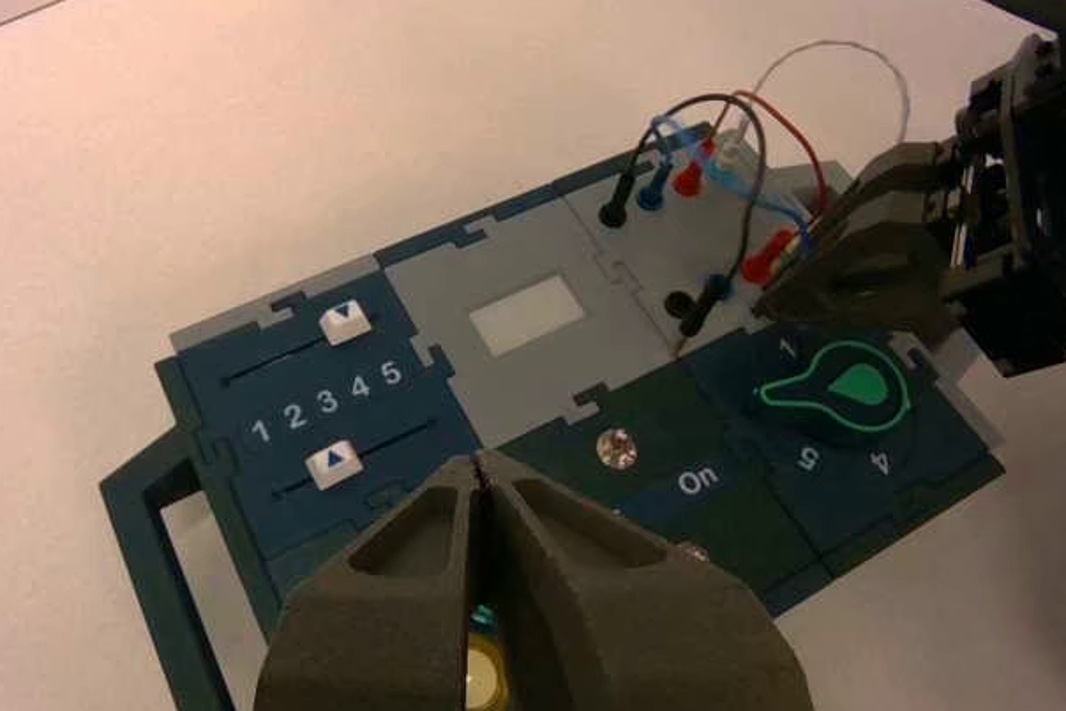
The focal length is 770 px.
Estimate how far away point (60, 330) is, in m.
0.431
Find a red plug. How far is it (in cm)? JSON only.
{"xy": [756, 269], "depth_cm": 36.2}
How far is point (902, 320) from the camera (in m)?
0.290
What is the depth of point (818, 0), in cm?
58.3
